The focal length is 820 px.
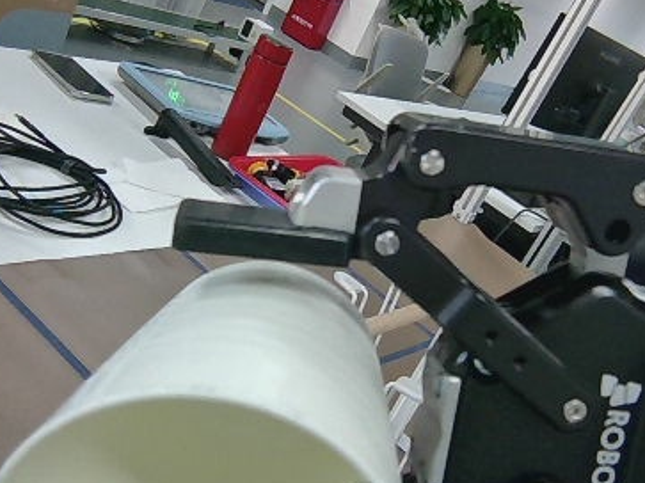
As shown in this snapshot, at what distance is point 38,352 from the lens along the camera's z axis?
0.665 meters

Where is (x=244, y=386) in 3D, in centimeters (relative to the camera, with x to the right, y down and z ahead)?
(-1.3, 2.4, 13.9)

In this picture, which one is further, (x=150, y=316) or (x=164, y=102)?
(x=164, y=102)

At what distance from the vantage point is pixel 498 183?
6.94 inches

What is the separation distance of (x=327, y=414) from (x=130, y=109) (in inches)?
53.76

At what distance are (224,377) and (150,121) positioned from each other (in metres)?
1.339

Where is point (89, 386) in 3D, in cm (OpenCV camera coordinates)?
(-4.3, 2.7, 15.4)

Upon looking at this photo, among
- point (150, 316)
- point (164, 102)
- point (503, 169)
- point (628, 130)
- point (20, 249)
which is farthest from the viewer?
point (628, 130)

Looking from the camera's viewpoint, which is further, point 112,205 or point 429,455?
point 112,205

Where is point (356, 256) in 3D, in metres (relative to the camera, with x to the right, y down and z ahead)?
(0.007, 0.003, 0.177)

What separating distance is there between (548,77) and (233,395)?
51.17 inches

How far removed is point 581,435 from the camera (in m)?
0.189

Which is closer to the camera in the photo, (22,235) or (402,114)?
(402,114)

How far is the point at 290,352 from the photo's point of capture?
0.159m

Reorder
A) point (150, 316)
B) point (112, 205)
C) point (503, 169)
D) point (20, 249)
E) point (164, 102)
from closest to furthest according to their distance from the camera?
1. point (503, 169)
2. point (150, 316)
3. point (20, 249)
4. point (112, 205)
5. point (164, 102)

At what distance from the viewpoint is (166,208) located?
117.1 centimetres

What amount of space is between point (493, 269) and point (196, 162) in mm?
510

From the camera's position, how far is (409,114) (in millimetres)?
180

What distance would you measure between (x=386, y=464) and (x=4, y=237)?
867 millimetres

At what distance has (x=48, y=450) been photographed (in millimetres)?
164

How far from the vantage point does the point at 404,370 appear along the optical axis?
36.59 inches

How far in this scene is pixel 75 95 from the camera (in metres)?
1.373

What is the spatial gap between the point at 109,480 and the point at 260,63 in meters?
1.251
